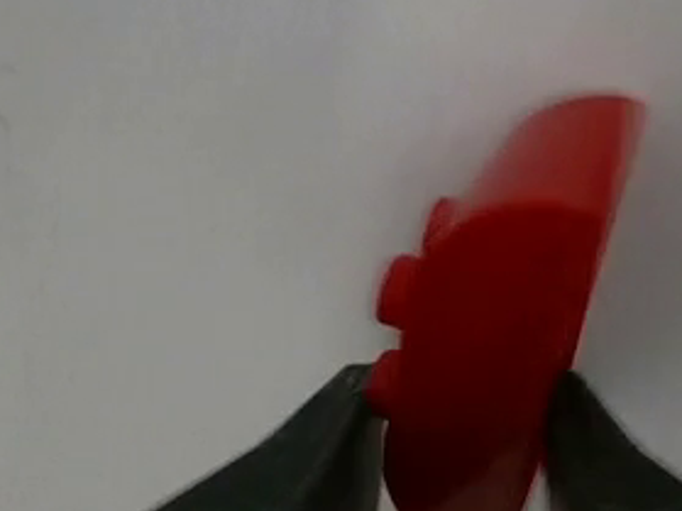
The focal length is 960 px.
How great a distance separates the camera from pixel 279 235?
158mm

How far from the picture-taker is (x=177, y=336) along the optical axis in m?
0.182

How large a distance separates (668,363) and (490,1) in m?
0.059

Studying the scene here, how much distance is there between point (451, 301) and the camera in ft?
0.367

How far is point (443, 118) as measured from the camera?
0.440 ft

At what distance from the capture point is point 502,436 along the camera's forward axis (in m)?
0.120

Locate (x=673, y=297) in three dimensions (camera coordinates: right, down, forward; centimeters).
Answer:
(4.8, 0.6, 13.2)

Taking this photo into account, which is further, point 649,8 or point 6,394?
point 6,394

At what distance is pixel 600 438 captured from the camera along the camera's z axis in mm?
106

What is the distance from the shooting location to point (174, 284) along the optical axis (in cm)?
17.5

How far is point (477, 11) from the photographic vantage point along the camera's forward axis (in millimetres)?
124

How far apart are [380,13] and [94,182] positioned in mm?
64

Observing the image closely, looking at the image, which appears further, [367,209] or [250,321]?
[250,321]

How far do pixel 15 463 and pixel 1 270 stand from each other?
0.057 m

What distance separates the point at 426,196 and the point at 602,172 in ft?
0.126

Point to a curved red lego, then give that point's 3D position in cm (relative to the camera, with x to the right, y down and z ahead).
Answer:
(507,326), at (2.0, 0.8, 11.1)

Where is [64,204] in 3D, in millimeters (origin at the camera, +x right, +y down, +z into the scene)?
(-47, -9, 176)

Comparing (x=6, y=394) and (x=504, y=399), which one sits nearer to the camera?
(x=504, y=399)
